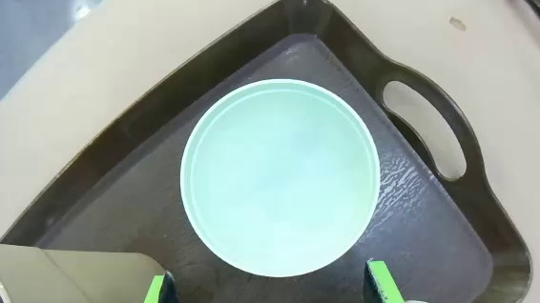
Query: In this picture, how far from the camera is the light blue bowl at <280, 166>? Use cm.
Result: About 23.4 centimetres.
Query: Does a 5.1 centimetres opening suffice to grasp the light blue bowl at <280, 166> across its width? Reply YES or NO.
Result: NO
